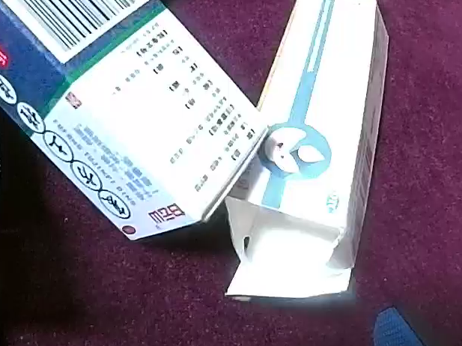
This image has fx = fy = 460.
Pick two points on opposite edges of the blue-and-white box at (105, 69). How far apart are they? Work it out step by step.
Real size ≈ 4.5 cm
Opposite edges: (30, 139), (169, 10)
Size in the image = √((169 − 30)² + (139 − 10)²) = 190 px
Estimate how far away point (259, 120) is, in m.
0.110
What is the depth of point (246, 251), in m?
0.113
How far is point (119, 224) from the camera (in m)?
0.115
